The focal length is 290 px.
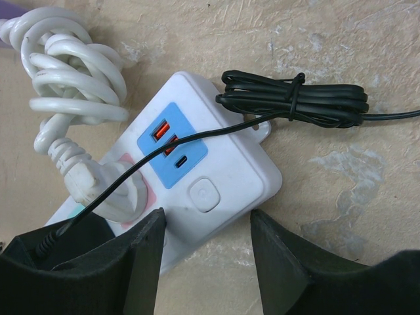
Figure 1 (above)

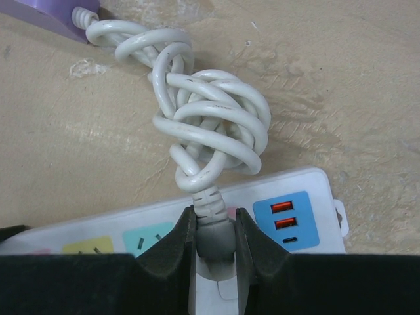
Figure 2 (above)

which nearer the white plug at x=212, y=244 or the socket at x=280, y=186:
The white plug.
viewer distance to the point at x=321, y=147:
19.5 cm.
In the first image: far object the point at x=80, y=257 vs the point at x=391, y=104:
The point at x=391, y=104.
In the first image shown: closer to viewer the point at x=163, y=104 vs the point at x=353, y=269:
The point at x=353, y=269.
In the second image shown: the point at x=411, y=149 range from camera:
18.8 cm.
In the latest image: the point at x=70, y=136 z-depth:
21.6 cm.
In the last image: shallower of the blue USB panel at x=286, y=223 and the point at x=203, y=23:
The blue USB panel at x=286, y=223.
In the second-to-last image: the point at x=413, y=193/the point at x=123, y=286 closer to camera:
The point at x=123, y=286.
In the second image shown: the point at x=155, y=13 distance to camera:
20.7 cm.
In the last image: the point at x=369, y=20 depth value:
19.0 cm.
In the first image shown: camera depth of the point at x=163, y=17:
18.4 cm.
